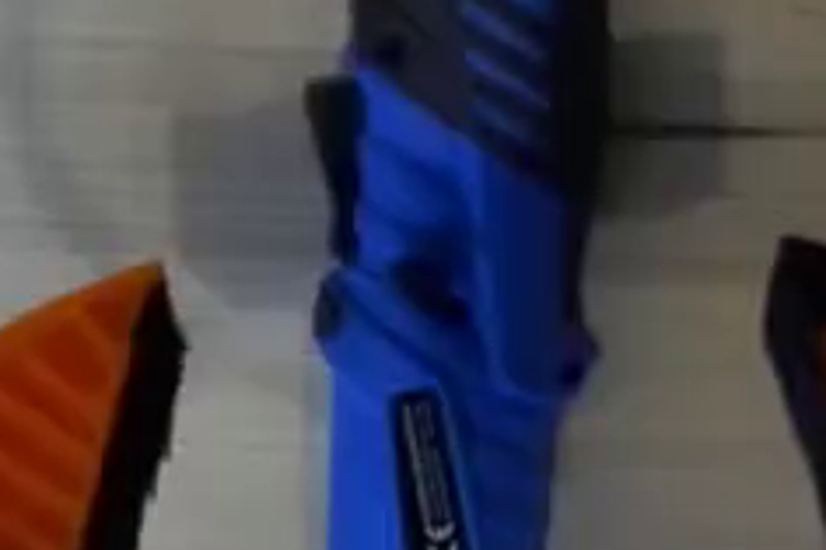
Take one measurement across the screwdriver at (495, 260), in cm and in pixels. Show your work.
Actual span ≈ 4.7 cm
Edge pixels: (335, 254), (584, 264)
Span in the image = √((584 − 335)² + (264 − 254)²) = 249 px
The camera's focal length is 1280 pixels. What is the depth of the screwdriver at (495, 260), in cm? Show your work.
Distance = focal length × actual span ÷ span in the image = 1280 × 4.7 ÷ 249 = 24.2 cm
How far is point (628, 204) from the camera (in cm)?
28.3
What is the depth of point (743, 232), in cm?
28.5
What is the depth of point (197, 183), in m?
0.281
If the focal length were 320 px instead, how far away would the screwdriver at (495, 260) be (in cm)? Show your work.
Distance = focal length × actual span ÷ span in the image = 320 × 4.7 ÷ 249 = 6.0 cm
